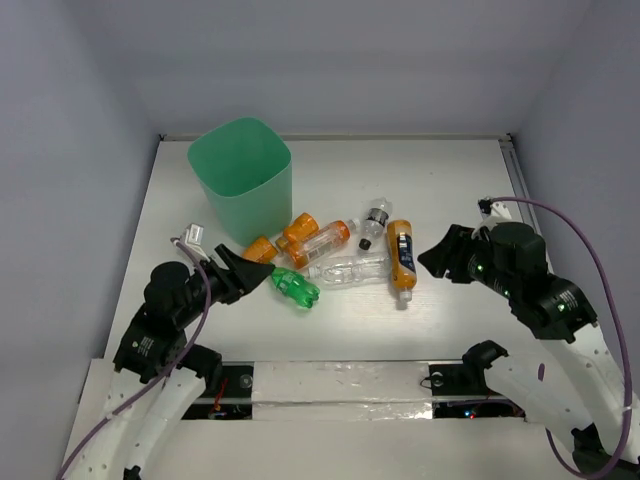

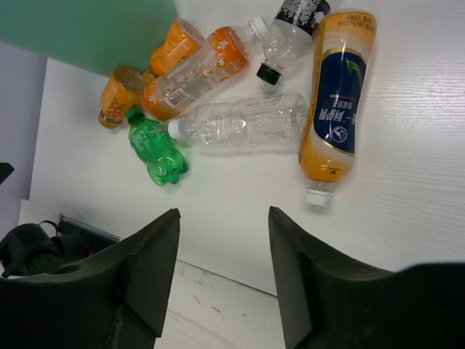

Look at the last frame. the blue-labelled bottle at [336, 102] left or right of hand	right
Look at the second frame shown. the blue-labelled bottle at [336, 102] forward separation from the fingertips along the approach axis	6.9 inches
